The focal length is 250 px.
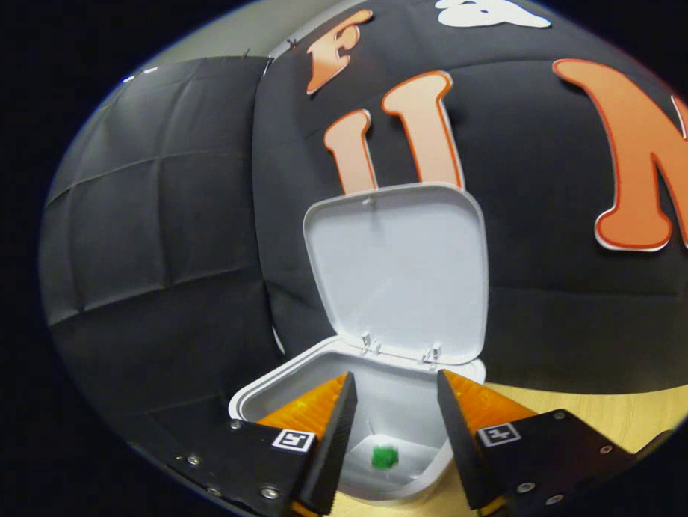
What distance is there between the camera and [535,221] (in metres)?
0.24

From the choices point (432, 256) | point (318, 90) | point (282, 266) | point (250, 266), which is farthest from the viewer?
point (250, 266)

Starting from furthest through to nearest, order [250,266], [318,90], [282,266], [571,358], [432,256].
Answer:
[250,266] > [282,266] > [318,90] > [571,358] > [432,256]

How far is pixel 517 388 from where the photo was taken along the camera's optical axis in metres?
0.34

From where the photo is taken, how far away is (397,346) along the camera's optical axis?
25.4 cm

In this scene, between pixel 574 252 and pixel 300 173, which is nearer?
pixel 574 252

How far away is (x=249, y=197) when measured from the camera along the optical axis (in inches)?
24.05

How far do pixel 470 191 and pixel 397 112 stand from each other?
0.18 m

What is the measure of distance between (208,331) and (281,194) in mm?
462

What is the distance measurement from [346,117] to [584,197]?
40.6 centimetres

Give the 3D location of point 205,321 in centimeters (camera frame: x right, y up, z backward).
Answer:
(-39.4, -18.7, -56.9)

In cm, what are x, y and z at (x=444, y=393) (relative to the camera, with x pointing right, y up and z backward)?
(5.8, -9.4, -11.5)

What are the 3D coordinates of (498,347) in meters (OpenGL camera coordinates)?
(0.271, -0.183, -0.336)

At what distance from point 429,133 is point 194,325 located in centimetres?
72.9

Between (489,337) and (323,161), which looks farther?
(323,161)

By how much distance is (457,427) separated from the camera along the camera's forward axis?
0.258ft

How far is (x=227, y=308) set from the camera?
592 mm

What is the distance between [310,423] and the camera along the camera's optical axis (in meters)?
0.09

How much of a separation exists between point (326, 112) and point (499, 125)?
31.6 centimetres

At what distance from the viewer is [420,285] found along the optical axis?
21.0 centimetres

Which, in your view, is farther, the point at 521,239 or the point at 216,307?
the point at 216,307

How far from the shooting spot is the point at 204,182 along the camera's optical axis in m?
0.50

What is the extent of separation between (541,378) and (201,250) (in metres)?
0.83
